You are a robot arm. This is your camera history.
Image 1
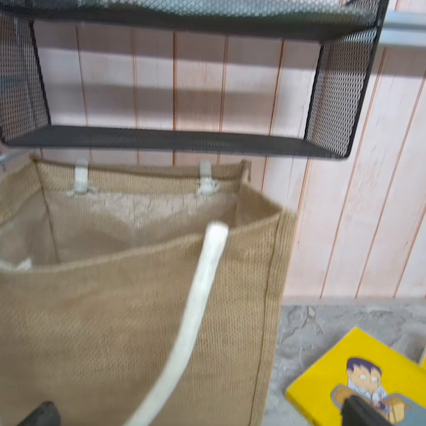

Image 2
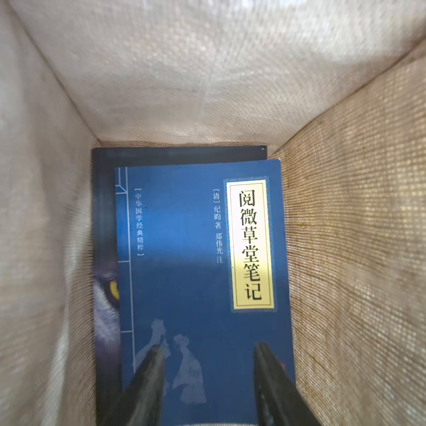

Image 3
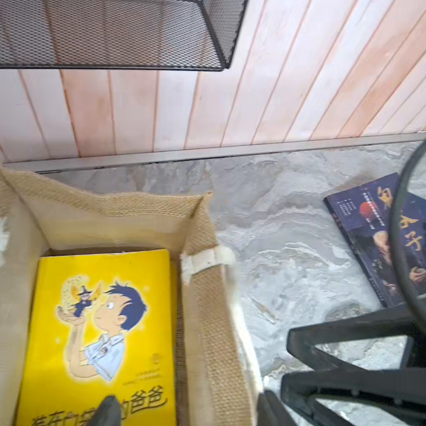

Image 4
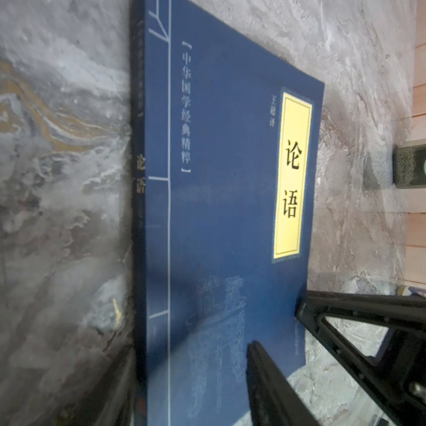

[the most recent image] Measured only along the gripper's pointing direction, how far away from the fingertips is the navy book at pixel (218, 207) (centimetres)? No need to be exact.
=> Approximately 4 cm.
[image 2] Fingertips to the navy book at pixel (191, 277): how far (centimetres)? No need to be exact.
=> The fingertips are 9 cm from the navy book at pixel (191, 277).
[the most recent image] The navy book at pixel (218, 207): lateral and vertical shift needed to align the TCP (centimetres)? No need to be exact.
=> Adjust 1 cm to the right and 4 cm up.
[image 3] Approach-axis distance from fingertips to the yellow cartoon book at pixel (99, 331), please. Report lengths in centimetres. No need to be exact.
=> Something like 16 cm.
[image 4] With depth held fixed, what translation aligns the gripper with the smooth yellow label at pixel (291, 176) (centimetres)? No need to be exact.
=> The offset is 6 cm to the right and 4 cm up.
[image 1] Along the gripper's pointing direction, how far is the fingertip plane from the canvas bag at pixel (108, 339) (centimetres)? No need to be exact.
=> About 8 cm.
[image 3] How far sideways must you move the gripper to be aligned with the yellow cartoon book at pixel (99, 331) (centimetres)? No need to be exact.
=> Roughly 9 cm to the left for the yellow cartoon book at pixel (99, 331).
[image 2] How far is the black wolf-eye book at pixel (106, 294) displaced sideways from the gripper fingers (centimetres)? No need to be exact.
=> Estimate: 8 cm to the left.
